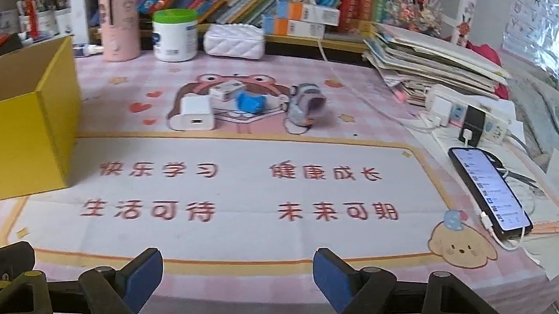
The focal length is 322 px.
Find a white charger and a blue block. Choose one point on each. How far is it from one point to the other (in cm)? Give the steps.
White charger: pixel (193, 117), depth ≈ 42.4 cm
Blue block: pixel (250, 104), depth ≈ 47.1 cm
Gap across the image ≈ 8.2 cm
Depth gap = 47.1 - 42.4 = 4.7 cm
Straight-line distance = √(gap across the image² + depth gap²) = √(8.2² + 4.7²) = 9.5 cm
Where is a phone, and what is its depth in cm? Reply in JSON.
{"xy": [489, 193], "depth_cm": 33.1}
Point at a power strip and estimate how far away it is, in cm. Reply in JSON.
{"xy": [495, 127], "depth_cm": 44.0}
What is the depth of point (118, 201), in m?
0.323
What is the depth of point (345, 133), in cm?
45.5
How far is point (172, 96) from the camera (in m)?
0.513
